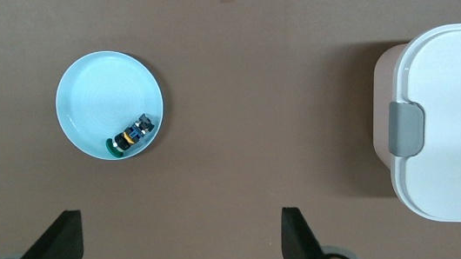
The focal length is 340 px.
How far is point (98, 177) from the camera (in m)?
0.598
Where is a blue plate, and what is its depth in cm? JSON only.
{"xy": [107, 88], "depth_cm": 57.6}
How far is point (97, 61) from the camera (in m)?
0.570
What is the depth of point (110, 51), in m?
0.551
